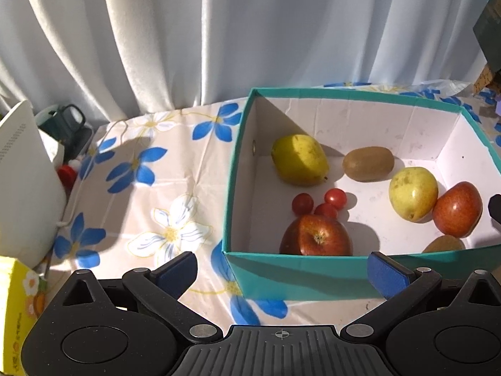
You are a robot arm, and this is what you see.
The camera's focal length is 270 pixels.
In this image, is the kiwi at (366, 164) narrower than 4 in? Yes or no?
Answer: Yes.
In this picture, how far from the camera is the kiwi at (366, 164)?
Answer: 12.6 in.
